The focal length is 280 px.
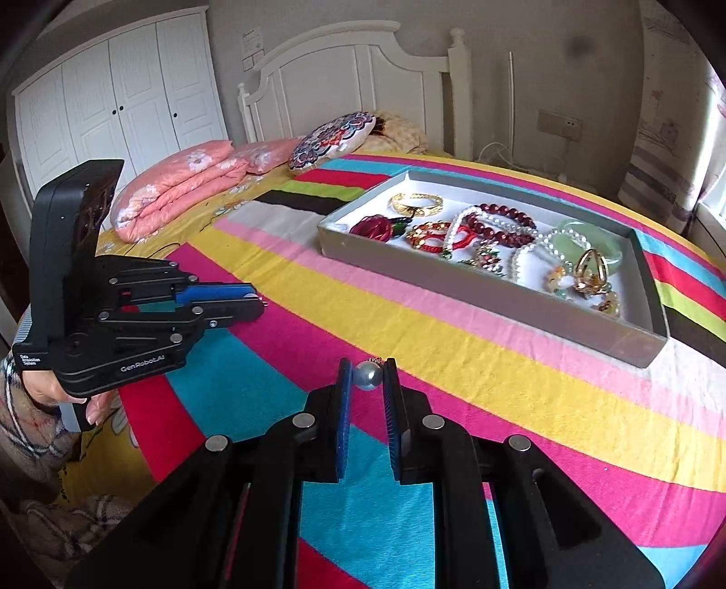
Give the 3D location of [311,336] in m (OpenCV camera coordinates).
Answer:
(-0.036, 0.025, 0.188)

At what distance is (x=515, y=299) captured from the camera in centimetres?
16.1

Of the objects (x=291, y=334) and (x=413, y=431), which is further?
(x=291, y=334)

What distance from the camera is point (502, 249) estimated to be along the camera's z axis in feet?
0.755

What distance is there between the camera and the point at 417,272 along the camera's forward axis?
0.652ft

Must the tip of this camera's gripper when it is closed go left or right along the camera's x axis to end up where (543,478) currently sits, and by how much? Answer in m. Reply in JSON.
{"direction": "right", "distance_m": 0.042}

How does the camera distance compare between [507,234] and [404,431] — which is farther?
[507,234]

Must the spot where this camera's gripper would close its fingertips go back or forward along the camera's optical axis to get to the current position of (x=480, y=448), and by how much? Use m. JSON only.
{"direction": "back", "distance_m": 0.064}

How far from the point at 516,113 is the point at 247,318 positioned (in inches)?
44.28

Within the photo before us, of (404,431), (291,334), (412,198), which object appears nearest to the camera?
(404,431)

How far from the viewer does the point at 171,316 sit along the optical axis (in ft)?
0.444

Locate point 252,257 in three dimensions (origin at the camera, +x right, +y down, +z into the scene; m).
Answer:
(-0.120, -0.045, 0.280)

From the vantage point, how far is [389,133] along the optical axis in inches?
37.36

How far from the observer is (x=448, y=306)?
192mm

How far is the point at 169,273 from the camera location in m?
0.169

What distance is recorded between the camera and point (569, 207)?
23.1 cm

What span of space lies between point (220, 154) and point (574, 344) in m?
1.419

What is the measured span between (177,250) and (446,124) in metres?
1.067

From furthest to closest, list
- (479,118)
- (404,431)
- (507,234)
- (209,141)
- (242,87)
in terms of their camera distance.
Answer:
(242,87) → (209,141) → (479,118) → (507,234) → (404,431)

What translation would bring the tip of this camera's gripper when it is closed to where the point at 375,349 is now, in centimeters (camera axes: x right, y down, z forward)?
(0.6, -0.5, 4.4)

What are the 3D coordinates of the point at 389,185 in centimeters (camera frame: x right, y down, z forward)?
(2.8, -13.3, 30.7)

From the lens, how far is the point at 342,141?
0.815 meters

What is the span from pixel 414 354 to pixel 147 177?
1.340 meters

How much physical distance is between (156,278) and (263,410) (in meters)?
0.121

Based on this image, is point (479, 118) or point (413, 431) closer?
point (413, 431)

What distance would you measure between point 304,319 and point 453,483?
6.54 inches

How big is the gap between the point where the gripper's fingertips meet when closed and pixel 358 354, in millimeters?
43
